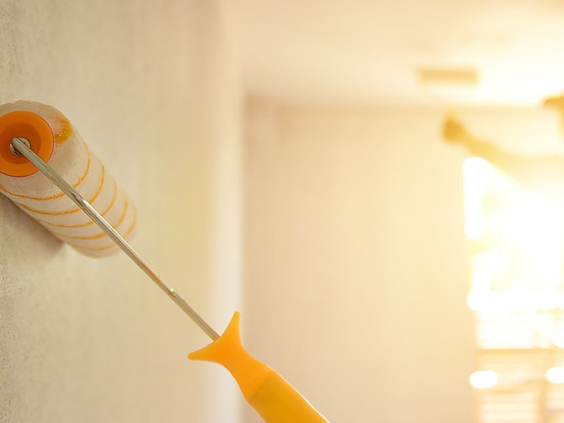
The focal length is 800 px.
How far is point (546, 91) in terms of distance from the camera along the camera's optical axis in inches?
143

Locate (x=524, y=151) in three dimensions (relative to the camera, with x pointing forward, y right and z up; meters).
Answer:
(3.84, 1.19, 0.29)

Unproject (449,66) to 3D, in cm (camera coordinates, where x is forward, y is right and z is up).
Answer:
(328, 70, 60)

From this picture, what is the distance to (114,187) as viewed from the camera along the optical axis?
57cm

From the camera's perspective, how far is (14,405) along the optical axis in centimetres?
53

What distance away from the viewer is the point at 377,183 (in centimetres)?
386

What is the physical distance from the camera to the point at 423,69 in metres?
3.32

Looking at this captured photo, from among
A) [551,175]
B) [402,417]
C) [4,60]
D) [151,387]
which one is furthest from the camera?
[402,417]

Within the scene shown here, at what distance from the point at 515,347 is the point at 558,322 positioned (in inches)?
21.7

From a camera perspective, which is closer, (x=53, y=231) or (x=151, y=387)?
(x=53, y=231)

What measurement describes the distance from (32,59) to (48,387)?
243mm

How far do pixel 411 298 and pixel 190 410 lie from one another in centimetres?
237

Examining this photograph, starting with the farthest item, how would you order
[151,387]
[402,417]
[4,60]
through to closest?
[402,417], [151,387], [4,60]

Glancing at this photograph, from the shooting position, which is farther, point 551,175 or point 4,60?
point 551,175

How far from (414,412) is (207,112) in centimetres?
229

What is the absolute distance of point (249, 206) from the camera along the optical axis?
12.6 ft

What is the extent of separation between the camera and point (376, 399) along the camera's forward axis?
3682mm

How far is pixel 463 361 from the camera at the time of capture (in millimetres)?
3688

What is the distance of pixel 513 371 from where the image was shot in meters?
4.14

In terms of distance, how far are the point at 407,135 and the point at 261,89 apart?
0.76 m

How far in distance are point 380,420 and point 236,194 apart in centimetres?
136

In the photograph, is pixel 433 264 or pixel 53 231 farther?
pixel 433 264

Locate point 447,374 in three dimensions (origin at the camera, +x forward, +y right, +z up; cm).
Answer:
(369, 79, -77)
